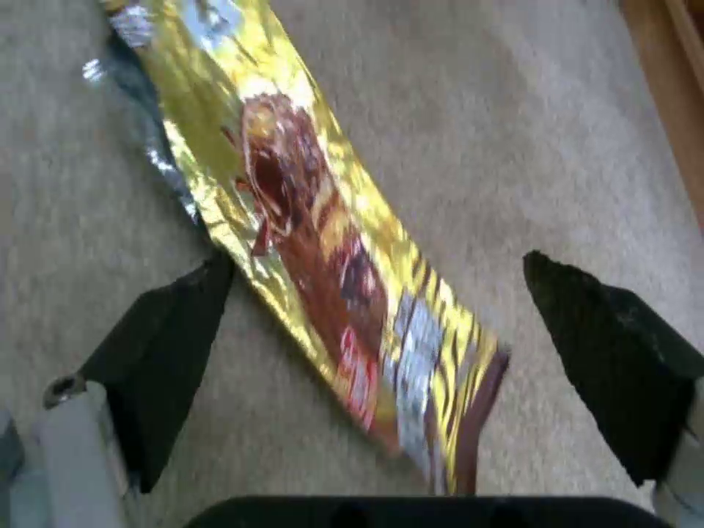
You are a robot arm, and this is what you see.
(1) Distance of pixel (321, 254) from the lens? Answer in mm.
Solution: 149 mm
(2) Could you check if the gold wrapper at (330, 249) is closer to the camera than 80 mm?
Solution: no
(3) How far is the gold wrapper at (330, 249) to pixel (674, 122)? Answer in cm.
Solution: 72.1 cm
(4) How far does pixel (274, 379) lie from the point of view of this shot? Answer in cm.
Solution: 12.9 cm
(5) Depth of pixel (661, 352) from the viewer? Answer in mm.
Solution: 76 mm
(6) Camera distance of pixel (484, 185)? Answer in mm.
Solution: 232 mm
